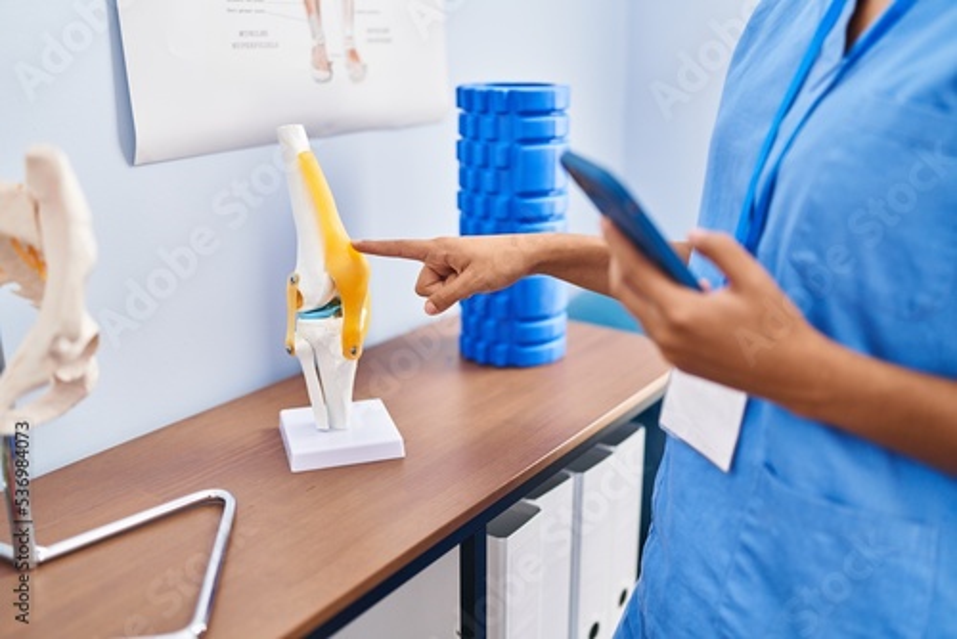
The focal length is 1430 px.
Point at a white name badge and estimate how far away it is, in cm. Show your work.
Location: (703, 416)
Opposite edges: (670, 377), (734, 456)
Apparent size = √((734 − 670)² + (456 − 377)²) = 102 px
True size ≈ 8.5 cm
Depth = focal length × true size ÷ apparent size = 1430 × 8.5 ÷ 102 = 119.2 cm
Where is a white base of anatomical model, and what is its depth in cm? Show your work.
Location: (339, 442)
Opposite edges: (284, 442), (400, 435)
Apparent size = √((400 − 284)² + (442 − 435)²) = 116 px
True size ≈ 11.7 cm
Depth = focal length × true size ÷ apparent size = 1430 × 11.7 ÷ 116 = 144.2 cm
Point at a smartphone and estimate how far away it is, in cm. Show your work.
Location: (626, 217)
Opposite edges: (565, 152), (699, 289)
Apparent size = √((699 − 565)² + (289 − 152)²) = 192 px
True size ≈ 13.8 cm
Depth = focal length × true size ÷ apparent size = 1430 × 13.8 ÷ 192 = 102.8 cm
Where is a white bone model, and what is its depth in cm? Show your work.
Location: (324, 289)
Opposite edges: (297, 125), (339, 427)
Apparent size = √((339 − 297)² + (427 − 125)²) = 305 px
True size ≈ 30.2 cm
Depth = focal length × true size ÷ apparent size = 1430 × 30.2 ÷ 305 = 141.6 cm
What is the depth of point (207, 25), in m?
1.445
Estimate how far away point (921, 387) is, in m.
1.019
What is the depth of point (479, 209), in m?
1.657
